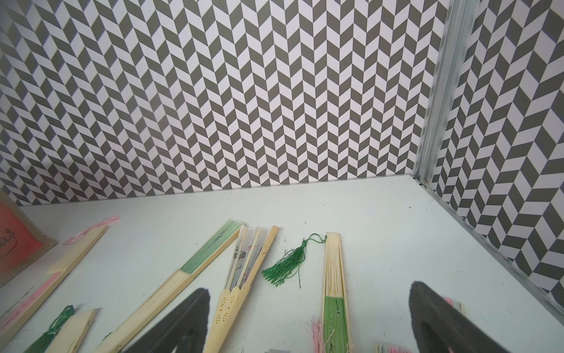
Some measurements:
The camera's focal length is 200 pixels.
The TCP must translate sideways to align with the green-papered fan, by 5.7 cm right.
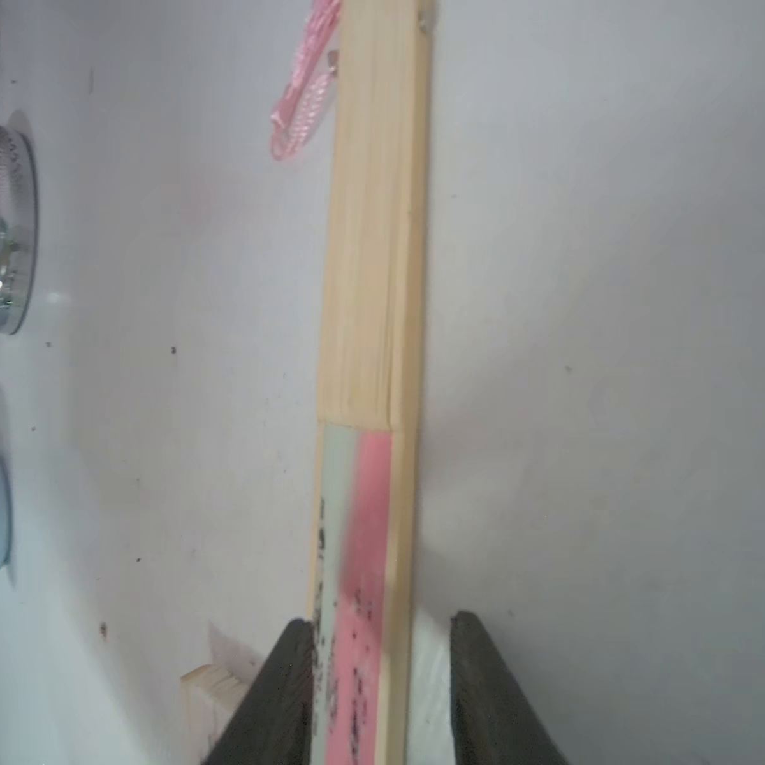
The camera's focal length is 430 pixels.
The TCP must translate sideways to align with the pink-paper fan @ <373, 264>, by 0.5 cm right.
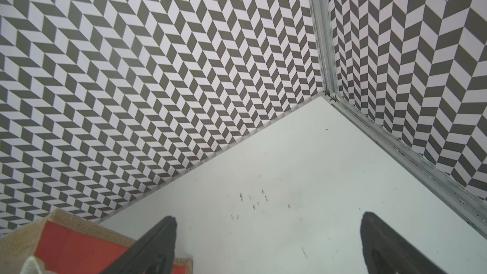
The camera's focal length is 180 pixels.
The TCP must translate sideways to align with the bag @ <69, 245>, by 19.9 cm left.
